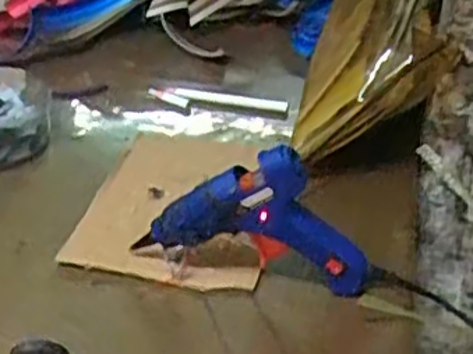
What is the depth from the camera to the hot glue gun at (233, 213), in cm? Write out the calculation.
Edges: (130, 247), (365, 286)
Actual span parallel to the image plane ≈ 14.1 cm
Span in pixels = √((365 − 130)² + (286 − 247)²) = 238 px
Focal length ≈ 780 px
Depth = focal length × actual span / span in pixels = 780 × 14.1 / 238 = 46.2 cm
